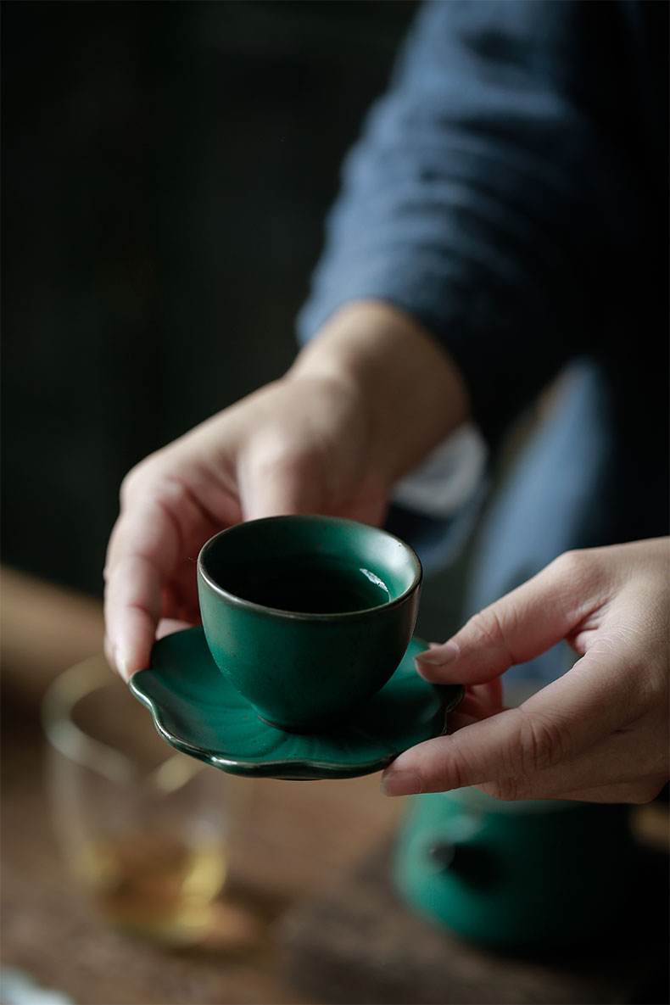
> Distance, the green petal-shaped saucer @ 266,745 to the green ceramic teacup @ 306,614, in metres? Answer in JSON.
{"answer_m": 0.052}
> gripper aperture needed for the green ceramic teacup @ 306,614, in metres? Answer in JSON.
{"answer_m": 0.063}
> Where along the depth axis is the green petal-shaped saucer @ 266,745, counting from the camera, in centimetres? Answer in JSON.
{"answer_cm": 46.1}
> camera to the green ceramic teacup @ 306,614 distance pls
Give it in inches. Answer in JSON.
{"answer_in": 17.0}
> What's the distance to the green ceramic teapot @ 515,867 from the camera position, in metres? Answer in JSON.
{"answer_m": 0.634}
